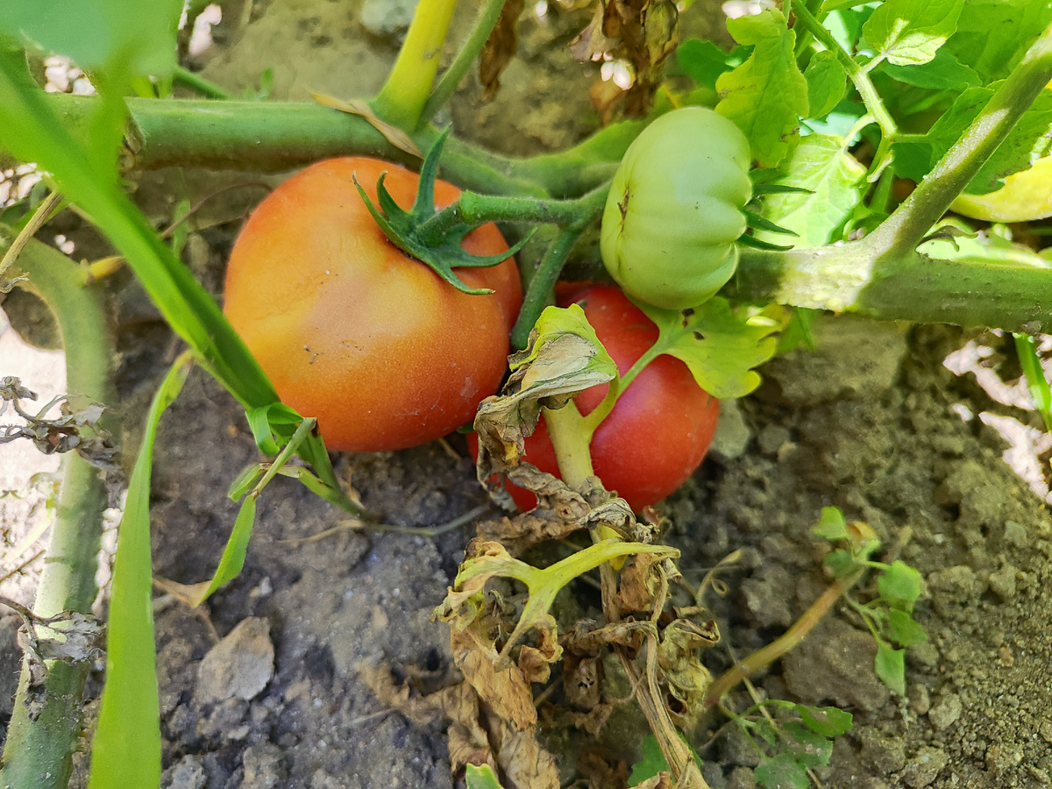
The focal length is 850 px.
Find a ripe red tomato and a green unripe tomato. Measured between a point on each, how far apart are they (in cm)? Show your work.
Ripe red tomato: pixel (367, 310), depth ≈ 22.2 cm
Green unripe tomato: pixel (678, 209), depth ≈ 21.6 cm
Difference in the image plane ≈ 8.4 cm
Depth difference = 22.2 − 21.6 = 0.6 cm
Total distance = √(difference in the image plane² + depth difference²) = √(8.4² + 0.6²) = 8.4 cm
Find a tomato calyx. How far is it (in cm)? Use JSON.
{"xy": [417, 227], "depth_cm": 22.8}
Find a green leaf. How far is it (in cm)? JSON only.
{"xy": [764, 86], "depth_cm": 22.0}
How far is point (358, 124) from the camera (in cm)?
25.3
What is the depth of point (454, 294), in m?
0.235
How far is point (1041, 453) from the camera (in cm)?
28.8
